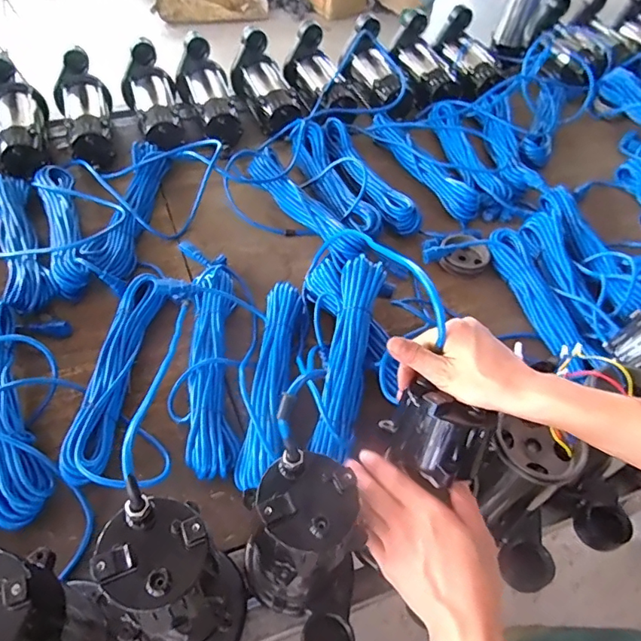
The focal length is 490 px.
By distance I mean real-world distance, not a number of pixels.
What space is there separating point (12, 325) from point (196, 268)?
1.033ft

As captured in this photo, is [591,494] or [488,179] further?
[488,179]

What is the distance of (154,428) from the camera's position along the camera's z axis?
0.653 metres

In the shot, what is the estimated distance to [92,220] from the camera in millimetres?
972

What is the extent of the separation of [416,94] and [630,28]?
77.0 cm

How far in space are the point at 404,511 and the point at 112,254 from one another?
0.670m

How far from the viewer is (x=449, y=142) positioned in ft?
3.766

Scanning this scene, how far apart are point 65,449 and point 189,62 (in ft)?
3.089

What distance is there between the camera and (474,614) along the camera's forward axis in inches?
14.19

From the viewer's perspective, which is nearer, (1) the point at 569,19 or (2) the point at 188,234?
(2) the point at 188,234

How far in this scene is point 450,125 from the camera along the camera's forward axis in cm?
117.5

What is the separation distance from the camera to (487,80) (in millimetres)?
1305

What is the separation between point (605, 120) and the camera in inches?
53.34

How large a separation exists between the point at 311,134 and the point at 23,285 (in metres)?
0.667

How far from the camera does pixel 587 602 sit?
4.538ft

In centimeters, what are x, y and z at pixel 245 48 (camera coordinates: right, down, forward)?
(-18.0, -63.4, 117.3)

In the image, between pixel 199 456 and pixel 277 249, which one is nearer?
pixel 199 456

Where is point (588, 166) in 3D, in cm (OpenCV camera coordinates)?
(61.6, -35.2, 120.3)

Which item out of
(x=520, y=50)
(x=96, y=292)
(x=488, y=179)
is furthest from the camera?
(x=520, y=50)

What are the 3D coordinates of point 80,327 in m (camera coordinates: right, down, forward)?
(-0.388, 0.011, 0.759)

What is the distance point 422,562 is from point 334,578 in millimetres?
178

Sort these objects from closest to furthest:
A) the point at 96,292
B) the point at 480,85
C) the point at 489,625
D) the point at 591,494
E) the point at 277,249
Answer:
the point at 489,625 → the point at 591,494 → the point at 96,292 → the point at 277,249 → the point at 480,85

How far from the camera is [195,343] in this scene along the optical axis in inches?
28.66
